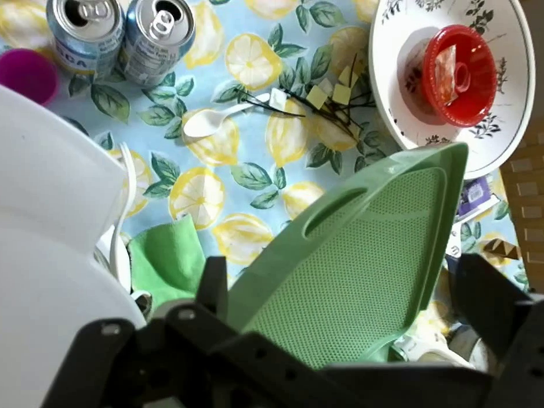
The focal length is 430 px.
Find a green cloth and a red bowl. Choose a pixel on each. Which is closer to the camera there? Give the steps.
Green cloth: pixel (167, 259), depth ≈ 49.2 cm
Red bowl: pixel (467, 111), depth ≈ 65.6 cm
Compare the depths: 49.2 < 65.6
Answer: green cloth
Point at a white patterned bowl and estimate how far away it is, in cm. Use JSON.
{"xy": [410, 19], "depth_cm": 64.5}
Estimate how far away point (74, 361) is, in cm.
9.3
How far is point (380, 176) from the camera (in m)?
0.25
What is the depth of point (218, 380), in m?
0.10
